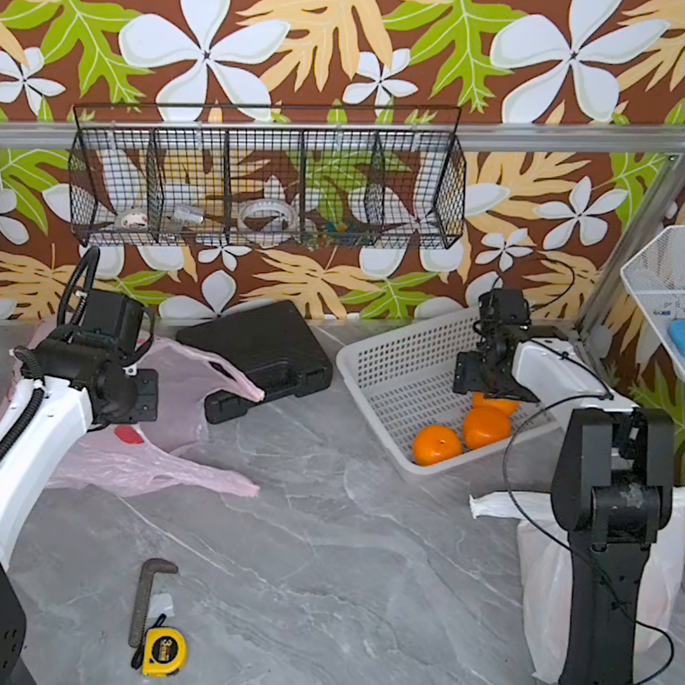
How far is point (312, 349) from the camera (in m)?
1.125
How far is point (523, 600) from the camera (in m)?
0.863
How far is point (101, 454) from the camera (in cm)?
84.7
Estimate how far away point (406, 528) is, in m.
0.966
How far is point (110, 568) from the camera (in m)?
0.929
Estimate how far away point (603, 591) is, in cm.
63.8
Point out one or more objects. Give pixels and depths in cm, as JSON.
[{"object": "yellow tape measure", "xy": [165, 654], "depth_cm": 82.3}, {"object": "large metal hex key", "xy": [149, 568], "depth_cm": 91.5}]
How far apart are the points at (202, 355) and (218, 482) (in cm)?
18.8
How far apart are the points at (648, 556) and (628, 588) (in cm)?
3.7
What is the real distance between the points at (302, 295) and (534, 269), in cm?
42.8
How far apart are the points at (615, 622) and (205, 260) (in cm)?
83.3
